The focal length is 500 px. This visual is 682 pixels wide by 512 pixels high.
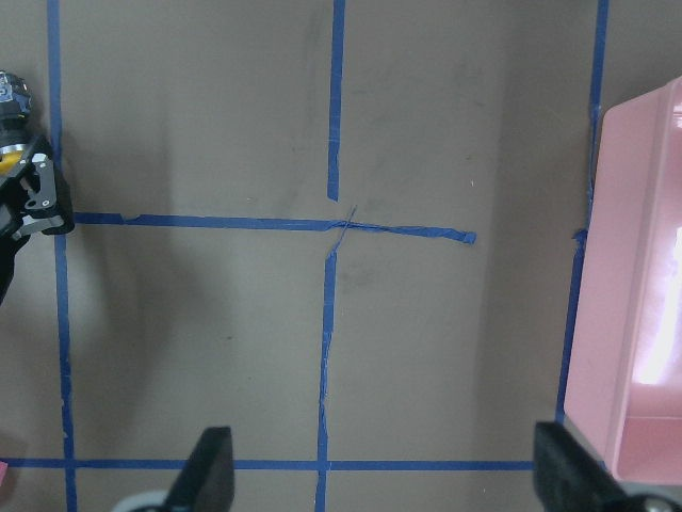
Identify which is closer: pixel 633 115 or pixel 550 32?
pixel 633 115

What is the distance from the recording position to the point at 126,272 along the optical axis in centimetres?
45.1

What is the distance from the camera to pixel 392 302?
18.44 inches

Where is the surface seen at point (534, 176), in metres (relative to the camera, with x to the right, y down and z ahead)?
(0.178, -0.075, 0.458)

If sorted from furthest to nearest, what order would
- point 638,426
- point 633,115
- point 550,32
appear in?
point 638,426 → point 550,32 → point 633,115

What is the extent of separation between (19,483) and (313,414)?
0.961ft

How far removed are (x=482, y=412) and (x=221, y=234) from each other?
0.306m

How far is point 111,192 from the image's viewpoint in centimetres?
44.0

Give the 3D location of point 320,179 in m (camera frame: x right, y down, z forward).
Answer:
(-0.020, -0.070, 0.448)

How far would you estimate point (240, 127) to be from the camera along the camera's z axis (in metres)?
0.437

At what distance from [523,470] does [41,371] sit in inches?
18.92

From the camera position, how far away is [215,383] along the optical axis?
1.544 feet

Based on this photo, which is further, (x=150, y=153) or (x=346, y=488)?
(x=346, y=488)

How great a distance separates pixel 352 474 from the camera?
0.492 m

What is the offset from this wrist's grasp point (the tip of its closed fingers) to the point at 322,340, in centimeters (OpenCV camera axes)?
(-3.1, 2.1, 31.0)

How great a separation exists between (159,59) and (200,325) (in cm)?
23.9

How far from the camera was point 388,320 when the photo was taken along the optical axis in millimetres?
471

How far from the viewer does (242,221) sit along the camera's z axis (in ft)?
1.475

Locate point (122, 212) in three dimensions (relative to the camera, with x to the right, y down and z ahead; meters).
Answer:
(-0.197, -0.040, 0.443)

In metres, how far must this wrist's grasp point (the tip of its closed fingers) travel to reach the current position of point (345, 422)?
0.340

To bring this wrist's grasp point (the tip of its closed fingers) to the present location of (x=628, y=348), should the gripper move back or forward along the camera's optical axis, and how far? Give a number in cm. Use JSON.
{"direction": "forward", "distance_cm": 22.5}

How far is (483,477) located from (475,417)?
6.6 cm

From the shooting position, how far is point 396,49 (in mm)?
434

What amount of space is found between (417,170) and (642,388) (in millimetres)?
317

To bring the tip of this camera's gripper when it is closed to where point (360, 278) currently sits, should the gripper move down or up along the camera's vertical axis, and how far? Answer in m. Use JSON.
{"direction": "up", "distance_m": 0.038}

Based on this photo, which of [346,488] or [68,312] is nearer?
[68,312]

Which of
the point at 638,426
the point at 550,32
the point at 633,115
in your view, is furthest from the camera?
the point at 638,426
